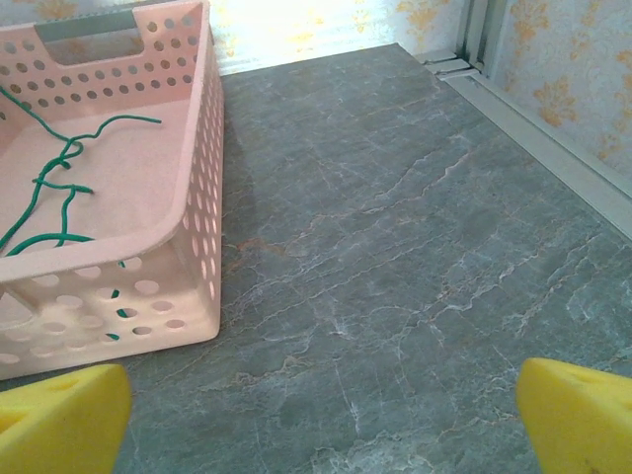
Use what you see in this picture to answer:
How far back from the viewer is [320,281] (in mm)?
210

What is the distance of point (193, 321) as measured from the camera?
0.17 m

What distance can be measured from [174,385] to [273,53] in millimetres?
358

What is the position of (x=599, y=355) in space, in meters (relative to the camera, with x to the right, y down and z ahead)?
(0.124, 0.054, 0.169)

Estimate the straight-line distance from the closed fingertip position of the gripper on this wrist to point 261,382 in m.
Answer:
0.09

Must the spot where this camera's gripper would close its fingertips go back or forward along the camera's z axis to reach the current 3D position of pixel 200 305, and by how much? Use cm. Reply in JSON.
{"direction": "forward", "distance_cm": 7.3}

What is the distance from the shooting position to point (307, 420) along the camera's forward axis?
0.16 metres

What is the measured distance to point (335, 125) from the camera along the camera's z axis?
32.2 centimetres

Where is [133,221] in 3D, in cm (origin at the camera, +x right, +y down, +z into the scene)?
(-12.1, -0.8, 25.1)

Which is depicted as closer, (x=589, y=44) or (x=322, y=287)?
(x=322, y=287)

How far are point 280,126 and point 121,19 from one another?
0.16 meters

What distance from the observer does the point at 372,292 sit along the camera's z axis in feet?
0.66

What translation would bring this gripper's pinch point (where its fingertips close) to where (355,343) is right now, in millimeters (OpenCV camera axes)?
(17, 17, 90)

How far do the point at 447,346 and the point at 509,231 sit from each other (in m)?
0.09

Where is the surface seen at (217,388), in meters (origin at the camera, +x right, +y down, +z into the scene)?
(-0.046, 0.070, 0.173)

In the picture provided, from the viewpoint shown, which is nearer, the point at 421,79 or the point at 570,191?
the point at 570,191

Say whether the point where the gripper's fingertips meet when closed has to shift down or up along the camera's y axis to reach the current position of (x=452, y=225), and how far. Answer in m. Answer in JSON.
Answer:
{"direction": "up", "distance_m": 0.040}

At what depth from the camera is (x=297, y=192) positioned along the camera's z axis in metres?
0.27

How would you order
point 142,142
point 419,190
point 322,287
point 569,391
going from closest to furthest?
point 569,391 → point 322,287 → point 419,190 → point 142,142

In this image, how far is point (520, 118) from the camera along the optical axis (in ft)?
1.16

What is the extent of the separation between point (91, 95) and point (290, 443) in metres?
0.35

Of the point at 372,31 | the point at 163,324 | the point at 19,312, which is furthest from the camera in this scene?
the point at 372,31

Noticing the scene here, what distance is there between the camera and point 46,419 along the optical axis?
0.07 meters

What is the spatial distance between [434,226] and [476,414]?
109mm

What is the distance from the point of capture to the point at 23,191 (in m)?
0.29

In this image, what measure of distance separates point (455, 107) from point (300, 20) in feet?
0.63

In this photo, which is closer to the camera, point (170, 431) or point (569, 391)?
point (569, 391)
